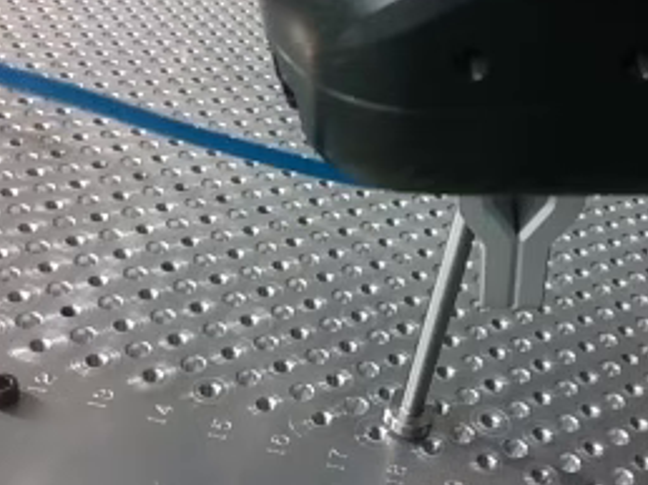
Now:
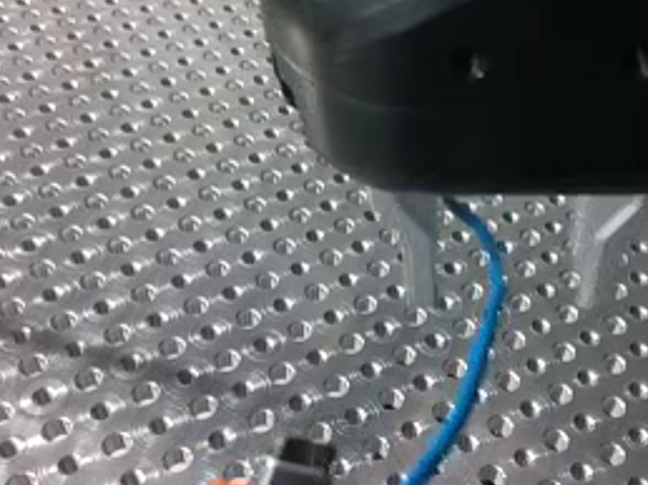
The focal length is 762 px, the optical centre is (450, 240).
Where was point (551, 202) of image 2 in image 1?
hidden
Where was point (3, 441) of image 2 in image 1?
[140, 225]
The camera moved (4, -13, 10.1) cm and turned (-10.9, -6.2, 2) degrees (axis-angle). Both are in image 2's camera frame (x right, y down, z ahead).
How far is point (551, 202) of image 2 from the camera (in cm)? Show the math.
Match in image 1: hidden, so can't triangulate
Depth ≈ 36.2 cm
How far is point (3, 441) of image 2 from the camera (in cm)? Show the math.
Match in image 1: (140, 225)
Lens distortion: small
With the camera's turn undone = (140, 225) rotated by (10.9, 6.2, -2) degrees = (225, 90)
Parallax in y = 90 − 441 = -351 px
Pixels from centre = 90 − 240 = -150 px
Depth = (focal length × move down − pixels from centre × move ahead) / parallax = (762 × (-13) − (-150) × 10.1) / (-351) = (-9906 − (-1515)) / (-351) = -8391 / (-351) = 23.9 cm
